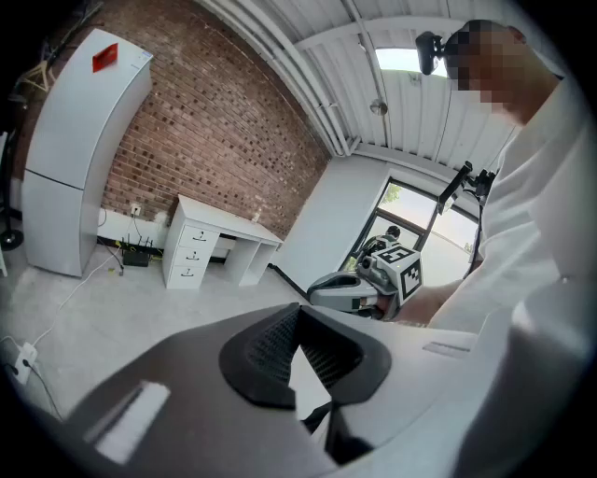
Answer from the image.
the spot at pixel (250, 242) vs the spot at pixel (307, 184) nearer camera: The spot at pixel (250, 242).
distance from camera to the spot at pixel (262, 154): 166 centimeters.
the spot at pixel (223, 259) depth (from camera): 193 centimeters.
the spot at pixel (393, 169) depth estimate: 204 centimeters.
